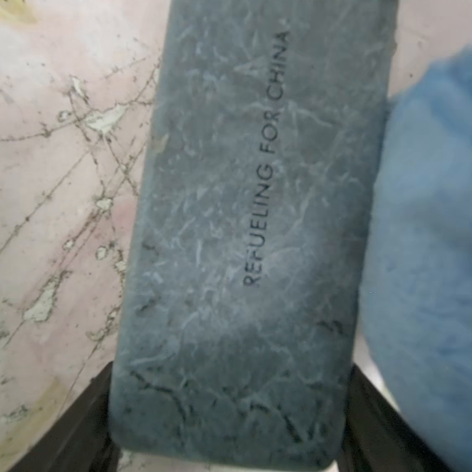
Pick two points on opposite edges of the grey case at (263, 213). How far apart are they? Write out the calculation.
Real span ≈ 6.3 cm
Edges: (140, 197), (367, 228)
Span in the image = sqrt((367 - 140)^2 + (228 - 197)^2) = 229 px
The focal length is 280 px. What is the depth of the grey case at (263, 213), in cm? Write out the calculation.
Depth = focal length * real span / span in the image = 280 * 6.3 / 229 = 7.7 cm
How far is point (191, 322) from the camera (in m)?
0.07
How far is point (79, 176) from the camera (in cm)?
10.5
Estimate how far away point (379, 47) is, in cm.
8.0
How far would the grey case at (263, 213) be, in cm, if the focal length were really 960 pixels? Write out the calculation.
Depth = focal length * real span / span in the image = 960 * 6.3 / 229 = 26.4 cm
